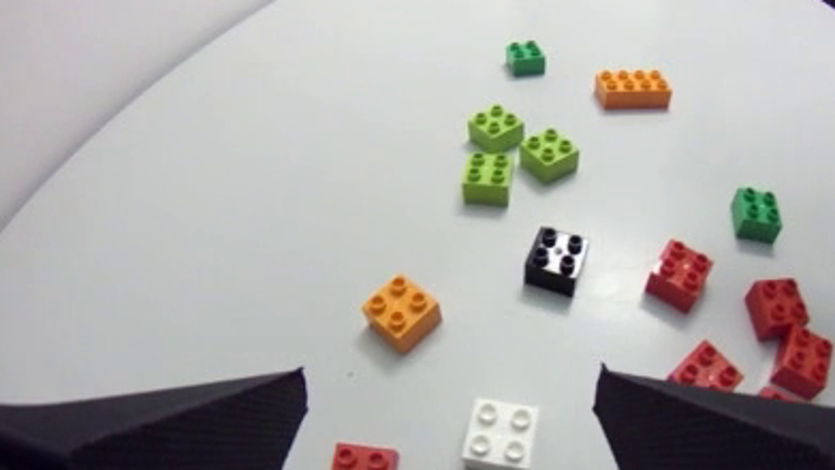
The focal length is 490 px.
The orange brick located at (400, 310) width?
a) 5.3 cm b) 7.9 cm c) 2.4 cm d) 3.5 cm
Answer: d
Could you tell me how far apart the lime-green brick located at (496, 124) and the orange brick located at (400, 310) really are?
a) 5.5 cm b) 9.7 cm c) 17.0 cm
Answer: c
